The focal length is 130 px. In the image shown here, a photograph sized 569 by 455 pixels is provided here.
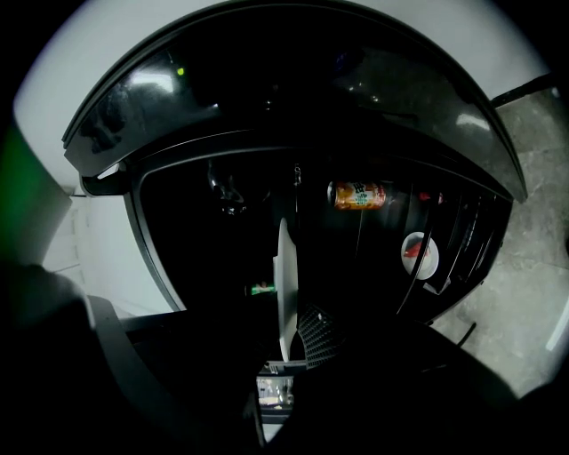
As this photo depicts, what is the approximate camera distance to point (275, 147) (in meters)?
0.077

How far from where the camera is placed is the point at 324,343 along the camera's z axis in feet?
0.230

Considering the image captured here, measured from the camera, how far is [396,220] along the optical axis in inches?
14.22

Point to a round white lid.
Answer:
[430, 259]

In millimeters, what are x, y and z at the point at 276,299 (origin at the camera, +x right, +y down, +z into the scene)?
(-9, 55, 94)

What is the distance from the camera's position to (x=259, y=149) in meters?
0.077

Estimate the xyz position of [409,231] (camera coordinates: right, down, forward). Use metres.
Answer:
(0.413, 0.018, 0.369)

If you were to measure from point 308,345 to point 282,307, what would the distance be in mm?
37

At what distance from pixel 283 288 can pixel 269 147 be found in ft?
0.327

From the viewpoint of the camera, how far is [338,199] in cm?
23.6

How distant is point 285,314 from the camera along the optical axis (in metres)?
0.091

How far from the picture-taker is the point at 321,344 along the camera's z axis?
71 millimetres

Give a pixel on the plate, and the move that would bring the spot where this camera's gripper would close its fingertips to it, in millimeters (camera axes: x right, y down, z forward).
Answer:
(282,285), offset (2, -8, -9)

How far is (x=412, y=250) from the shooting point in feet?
1.005

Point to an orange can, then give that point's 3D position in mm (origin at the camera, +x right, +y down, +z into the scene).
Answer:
[360, 195], at (132, -56, 228)
